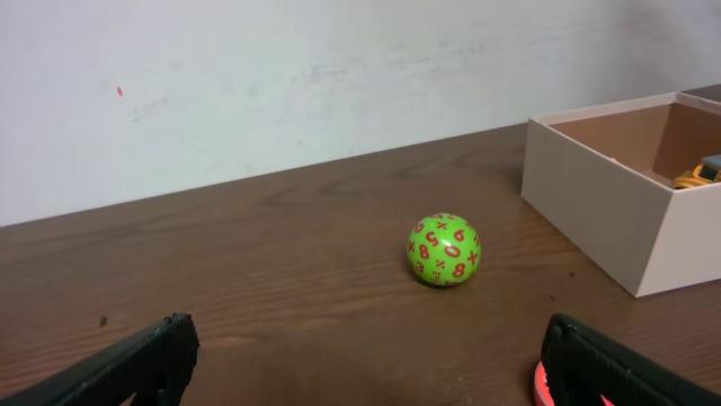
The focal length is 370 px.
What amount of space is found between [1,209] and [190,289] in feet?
1.366

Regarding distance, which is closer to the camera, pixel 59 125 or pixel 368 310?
pixel 368 310

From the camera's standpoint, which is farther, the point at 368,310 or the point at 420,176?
the point at 420,176

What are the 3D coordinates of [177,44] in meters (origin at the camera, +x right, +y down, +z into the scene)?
(-0.253, -0.217, 0.494)

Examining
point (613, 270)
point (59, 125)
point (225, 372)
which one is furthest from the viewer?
point (59, 125)

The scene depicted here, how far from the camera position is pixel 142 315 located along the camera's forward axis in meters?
0.360

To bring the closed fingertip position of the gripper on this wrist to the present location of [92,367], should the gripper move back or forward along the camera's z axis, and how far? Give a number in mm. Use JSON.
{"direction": "back", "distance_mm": 31}

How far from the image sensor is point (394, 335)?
0.994 feet

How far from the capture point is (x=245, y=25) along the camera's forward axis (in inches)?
19.63

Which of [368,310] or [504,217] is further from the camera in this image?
[504,217]

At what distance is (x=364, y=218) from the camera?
0.462 metres

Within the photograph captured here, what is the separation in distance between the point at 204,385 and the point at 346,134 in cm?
42.0

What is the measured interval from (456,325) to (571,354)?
0.234 m

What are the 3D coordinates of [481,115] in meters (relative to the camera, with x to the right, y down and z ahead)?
(0.206, -0.153, 0.635)

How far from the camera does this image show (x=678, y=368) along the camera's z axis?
0.249 meters

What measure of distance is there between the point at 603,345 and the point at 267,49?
543mm

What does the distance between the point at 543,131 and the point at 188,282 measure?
411 mm

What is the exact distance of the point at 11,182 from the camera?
21.18 inches

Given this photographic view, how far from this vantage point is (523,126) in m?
0.654

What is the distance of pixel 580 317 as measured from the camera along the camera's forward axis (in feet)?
0.967

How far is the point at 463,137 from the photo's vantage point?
0.647 metres

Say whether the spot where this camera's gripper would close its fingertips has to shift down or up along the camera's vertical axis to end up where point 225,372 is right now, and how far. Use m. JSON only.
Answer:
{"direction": "down", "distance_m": 0.101}

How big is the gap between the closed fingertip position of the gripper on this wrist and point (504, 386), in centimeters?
21.0

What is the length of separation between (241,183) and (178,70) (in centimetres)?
18.5

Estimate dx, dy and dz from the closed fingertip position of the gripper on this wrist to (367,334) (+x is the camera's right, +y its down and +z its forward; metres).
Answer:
(0.005, 0.076, 0.212)

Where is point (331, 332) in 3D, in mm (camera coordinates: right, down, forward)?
(-27, 110, 313)

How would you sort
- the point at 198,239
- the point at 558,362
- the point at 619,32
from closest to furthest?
the point at 558,362, the point at 198,239, the point at 619,32
